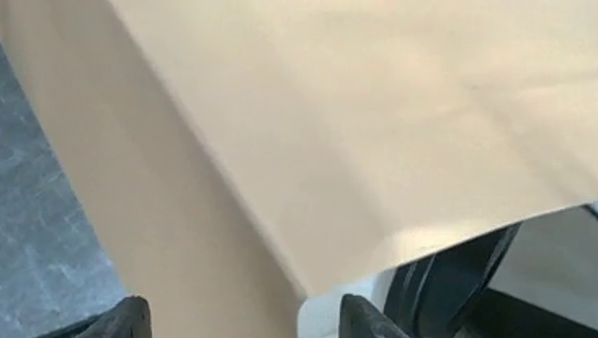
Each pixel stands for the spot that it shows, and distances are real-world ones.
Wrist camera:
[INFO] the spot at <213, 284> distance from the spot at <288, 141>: 4.0 centimetres
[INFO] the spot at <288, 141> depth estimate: 14.4 centimetres
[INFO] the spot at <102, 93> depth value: 19.5 centimetres
